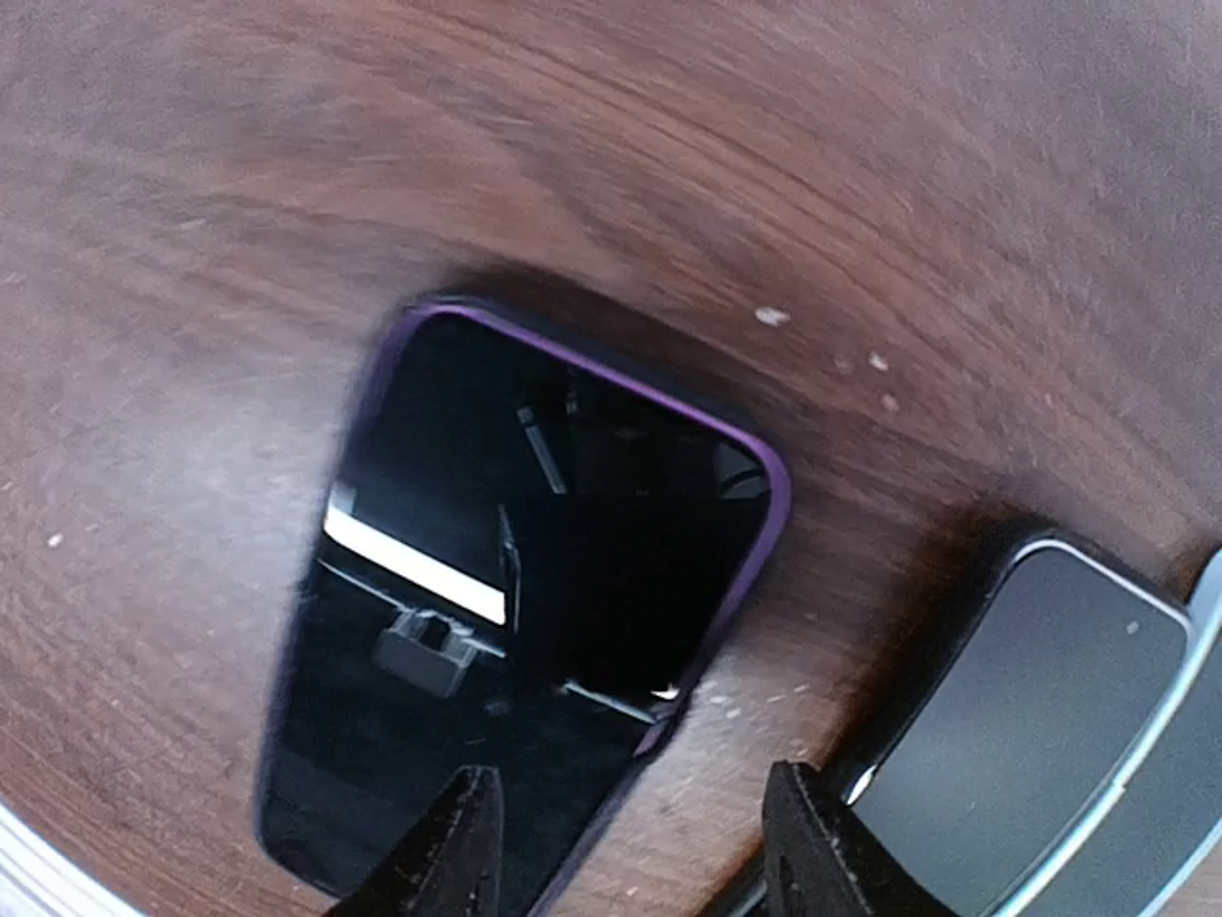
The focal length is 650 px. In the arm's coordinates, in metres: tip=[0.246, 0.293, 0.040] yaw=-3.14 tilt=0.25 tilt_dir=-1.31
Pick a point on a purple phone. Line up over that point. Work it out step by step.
Purple phone: at (548, 533)
Spot straight below the gripper: (638, 721)
Offset right in the image ≈ -0.015 m
Offset up in the image ≈ 0.038 m
Image right, in the arm's axes = (cos(yaw), sin(yaw)) = (cos(-3.14), sin(-3.14)) = (-1.000, -0.002)
Image up, in the arm's axes = (-sin(yaw), cos(yaw)) = (0.002, -1.000)
Move = offset right · image right + offset up · image up = -0.015 · (-1.000, -0.002) + 0.038 · (0.002, -1.000) = (0.015, -0.038) m
New position = tip + move = (0.246, 0.293) + (0.015, -0.038) = (0.261, 0.255) m
Distance to move = √(0.015² + (-0.038)²) = 0.041 m
Already lined up (within 0.02 m)? 0.041 ≥ 0.02, so no
